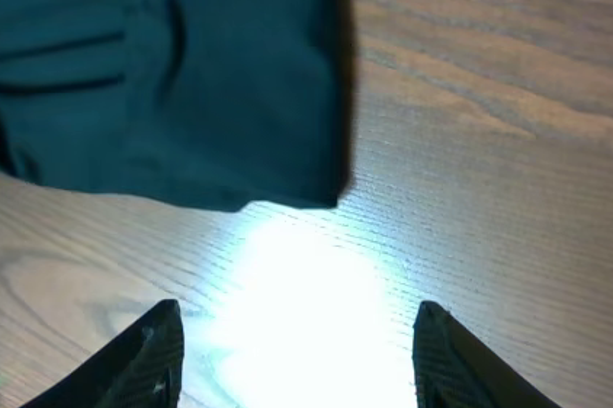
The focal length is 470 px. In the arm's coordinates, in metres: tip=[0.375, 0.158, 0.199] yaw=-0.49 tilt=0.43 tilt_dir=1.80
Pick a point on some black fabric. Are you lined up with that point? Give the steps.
Black fabric: pixel (98, 54)
Going straight down, the gripper lands at: (397, 188)
Error right in the image ~ -0.209 m
Error up in the image ~ 0.087 m
Image right, in the arm's axes = (cos(yaw), sin(yaw)) = (cos(-0.49), sin(-0.49)) = (0.882, -0.471)
Image up, in the arm's axes = (-sin(yaw), cos(yaw)) = (0.471, 0.882)
Move = error right * image right + error up * image up = -0.209 * (0.882, -0.471) + 0.087 * (0.471, 0.882) = (-0.143, 0.175) m
Target = tip + move = (0.375, 0.158) + (-0.143, 0.175) = (0.232, 0.333) m
Length of the move = sqrt((-0.143)**2 + 0.175**2) = 0.226 m
Lined up (within 0.02 m)? 0.226 >= 0.02, so no
